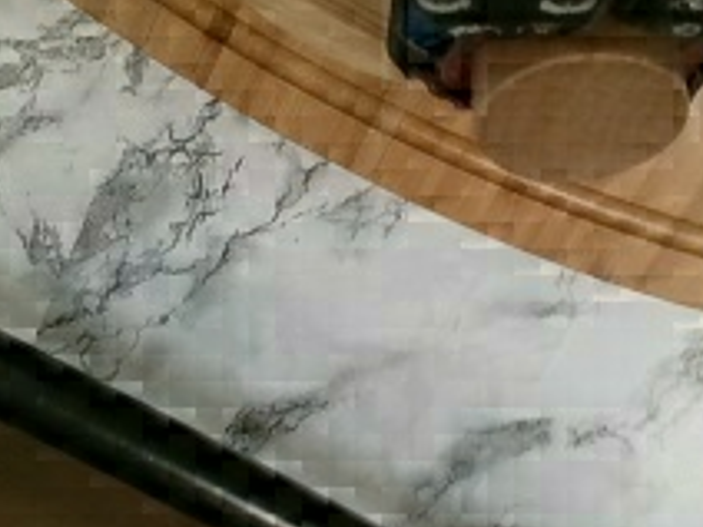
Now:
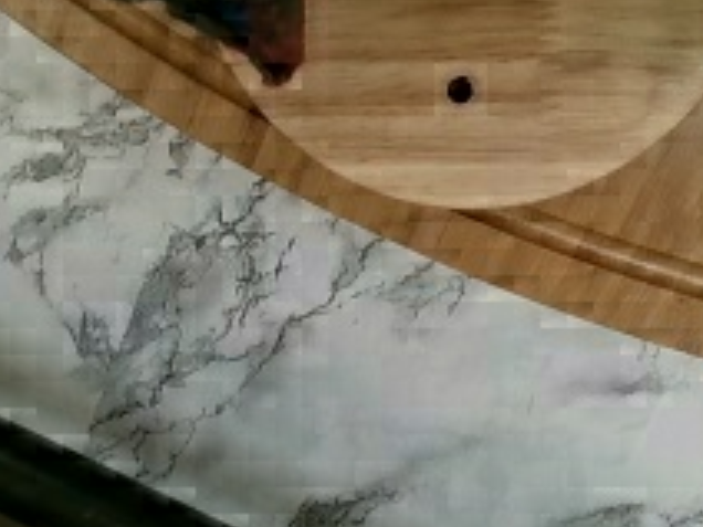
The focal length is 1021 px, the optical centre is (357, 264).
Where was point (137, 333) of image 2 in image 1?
[87, 242]
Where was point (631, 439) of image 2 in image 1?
[546, 358]
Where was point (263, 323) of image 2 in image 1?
[209, 238]
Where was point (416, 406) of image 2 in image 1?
[349, 321]
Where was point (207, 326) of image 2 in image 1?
[155, 239]
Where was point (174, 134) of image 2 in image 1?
[130, 51]
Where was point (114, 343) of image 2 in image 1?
[64, 251]
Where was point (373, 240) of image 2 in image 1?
[317, 163]
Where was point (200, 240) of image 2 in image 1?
[152, 156]
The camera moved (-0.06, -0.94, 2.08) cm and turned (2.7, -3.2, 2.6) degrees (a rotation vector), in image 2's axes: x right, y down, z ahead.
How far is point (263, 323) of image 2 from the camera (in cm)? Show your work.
Match in image 1: (209, 238)
Lens distortion: small
Without the rotation = (209, 238) rotated by (-2.7, 3.2, -2.6) degrees = (267, 292)
Parallax in y = 292 - 323 = -31 px
Pixels from centre = 292 - 264 = 28 px
Depth = (focal length × move down - pixels from centre × move ahead) / parallax = (1021 × (-0.94) - 28 × 2.08) / (-31) = (-959.74 - 58.24) / (-31) = -1017.98 / (-31) = 32.8 cm
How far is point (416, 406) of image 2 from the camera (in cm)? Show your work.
Match in image 1: (349, 321)
Lens distortion: small
Without the rotation = (349, 321) rotated by (-2.7, 3.2, -2.6) degrees = (410, 369)
Parallax in y = 369 - 406 = -37 px
Pixels from centre = 369 - 264 = 105 px
Depth = (focal length × move down - pixels from centre × move ahead) / parallax = (1021 × (-0.94) - 105 × 2.08) / (-37) = (-959.74 - 218.4) / (-37) = -1178.14 / (-37) = 31.8 cm
